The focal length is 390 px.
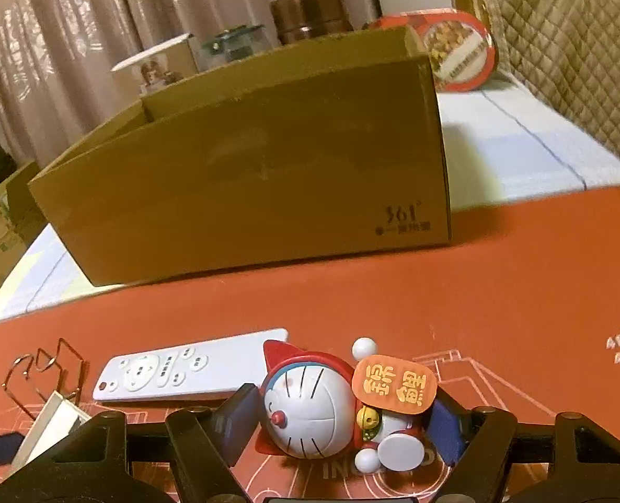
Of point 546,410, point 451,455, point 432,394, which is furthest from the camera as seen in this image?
point 546,410

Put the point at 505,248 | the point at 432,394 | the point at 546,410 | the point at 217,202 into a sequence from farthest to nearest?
the point at 217,202 > the point at 505,248 > the point at 546,410 > the point at 432,394

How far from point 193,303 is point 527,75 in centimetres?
62.1

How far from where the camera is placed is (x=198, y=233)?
0.927ft

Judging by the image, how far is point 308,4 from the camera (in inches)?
18.57

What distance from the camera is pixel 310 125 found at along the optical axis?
0.216 meters

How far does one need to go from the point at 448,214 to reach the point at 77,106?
172.2 cm

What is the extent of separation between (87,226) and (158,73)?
33.5 cm

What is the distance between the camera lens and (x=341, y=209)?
250mm

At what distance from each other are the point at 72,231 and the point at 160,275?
0.095 metres

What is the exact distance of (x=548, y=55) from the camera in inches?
20.20

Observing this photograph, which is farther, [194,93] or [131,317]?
[194,93]

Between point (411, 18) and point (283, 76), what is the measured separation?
0.252 m

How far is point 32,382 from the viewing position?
0.877ft

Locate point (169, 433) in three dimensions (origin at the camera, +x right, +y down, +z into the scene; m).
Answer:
(-0.034, 0.042, 0.081)

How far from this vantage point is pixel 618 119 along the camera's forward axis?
0.551 m

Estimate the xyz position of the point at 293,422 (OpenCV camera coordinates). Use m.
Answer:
(-0.006, 0.055, 0.117)

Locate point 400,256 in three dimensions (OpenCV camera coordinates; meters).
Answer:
(0.062, 0.003, 0.262)

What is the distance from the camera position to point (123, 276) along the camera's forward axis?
331mm

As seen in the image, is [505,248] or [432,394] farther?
[505,248]

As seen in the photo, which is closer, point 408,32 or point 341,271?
point 341,271

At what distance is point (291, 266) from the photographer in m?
0.287

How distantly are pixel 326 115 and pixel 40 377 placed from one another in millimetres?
309
